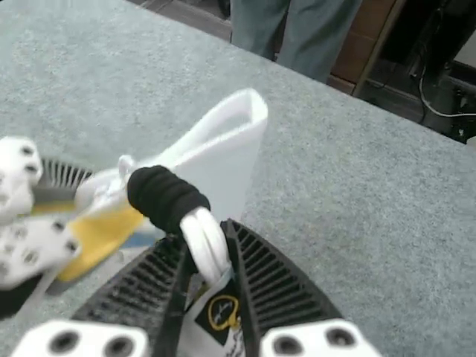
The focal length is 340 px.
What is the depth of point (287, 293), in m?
0.094
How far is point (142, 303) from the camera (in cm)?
8.7
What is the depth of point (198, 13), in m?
1.645
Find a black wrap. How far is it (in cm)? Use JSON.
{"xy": [167, 196], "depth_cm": 12.1}
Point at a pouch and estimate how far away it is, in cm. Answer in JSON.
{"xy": [224, 145], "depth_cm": 16.8}
